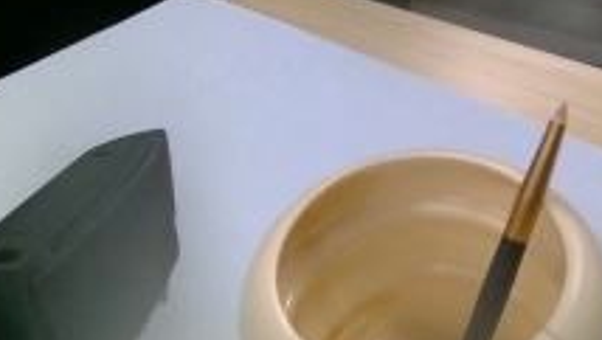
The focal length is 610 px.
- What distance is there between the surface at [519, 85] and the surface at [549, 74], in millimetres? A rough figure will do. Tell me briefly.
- Somewhere around 26 millimeters.
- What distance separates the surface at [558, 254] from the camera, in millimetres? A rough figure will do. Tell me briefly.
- That's 156 millimeters.
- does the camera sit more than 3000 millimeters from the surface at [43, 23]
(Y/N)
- N
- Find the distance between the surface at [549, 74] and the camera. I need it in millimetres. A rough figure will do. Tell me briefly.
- That's 408 millimeters.
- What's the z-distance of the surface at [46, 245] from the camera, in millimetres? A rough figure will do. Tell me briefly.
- Maybe 68 millimeters.
